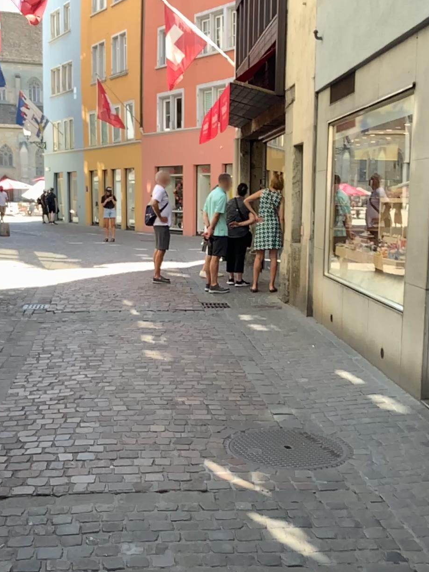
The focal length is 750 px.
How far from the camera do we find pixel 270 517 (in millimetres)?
3312

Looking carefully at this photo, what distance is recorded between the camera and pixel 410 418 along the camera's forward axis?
4.83 meters

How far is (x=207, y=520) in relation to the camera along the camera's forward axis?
3.26m

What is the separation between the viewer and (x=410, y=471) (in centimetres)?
390

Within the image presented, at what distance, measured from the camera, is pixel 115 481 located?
368cm

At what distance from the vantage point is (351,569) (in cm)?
285
